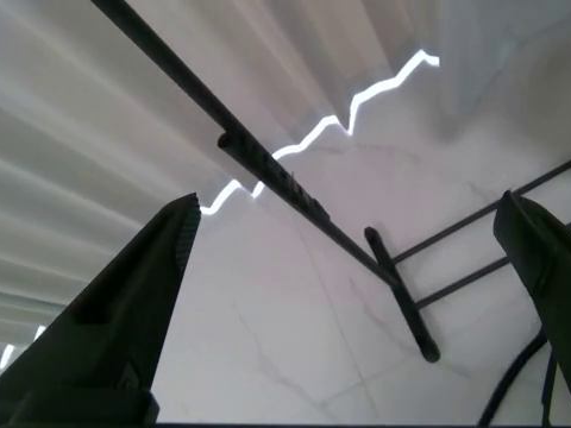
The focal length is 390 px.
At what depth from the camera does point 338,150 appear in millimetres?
1360

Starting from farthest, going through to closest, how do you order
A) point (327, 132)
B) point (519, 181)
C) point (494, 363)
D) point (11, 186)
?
point (327, 132), point (11, 186), point (519, 181), point (494, 363)

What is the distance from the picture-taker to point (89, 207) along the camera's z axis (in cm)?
134.4

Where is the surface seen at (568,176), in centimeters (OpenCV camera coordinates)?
(73.0, -9.7, 93.8)

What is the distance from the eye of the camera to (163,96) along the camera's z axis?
45.39 inches

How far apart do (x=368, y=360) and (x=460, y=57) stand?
0.761 metres

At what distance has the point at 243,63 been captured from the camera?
1160 mm

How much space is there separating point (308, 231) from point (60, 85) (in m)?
0.803

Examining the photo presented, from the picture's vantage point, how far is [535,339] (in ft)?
2.743

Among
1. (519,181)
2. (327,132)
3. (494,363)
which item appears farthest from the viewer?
(327,132)

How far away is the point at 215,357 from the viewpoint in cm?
124.8

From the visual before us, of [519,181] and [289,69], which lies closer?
[519,181]

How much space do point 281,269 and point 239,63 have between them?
647 millimetres

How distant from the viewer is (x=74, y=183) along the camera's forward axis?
1260 millimetres

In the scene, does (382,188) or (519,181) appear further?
(382,188)

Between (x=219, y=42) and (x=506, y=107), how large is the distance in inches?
33.78

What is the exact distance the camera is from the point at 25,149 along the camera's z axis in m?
1.130

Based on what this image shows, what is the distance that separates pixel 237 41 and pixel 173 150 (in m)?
0.422

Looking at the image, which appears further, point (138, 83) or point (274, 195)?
point (274, 195)

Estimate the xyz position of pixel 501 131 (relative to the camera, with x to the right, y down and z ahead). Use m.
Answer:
(0.634, -0.243, 1.085)

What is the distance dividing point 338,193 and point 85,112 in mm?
784

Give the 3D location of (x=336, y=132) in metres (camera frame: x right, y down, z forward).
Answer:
(0.185, -0.294, 1.392)

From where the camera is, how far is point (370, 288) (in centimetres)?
109.0
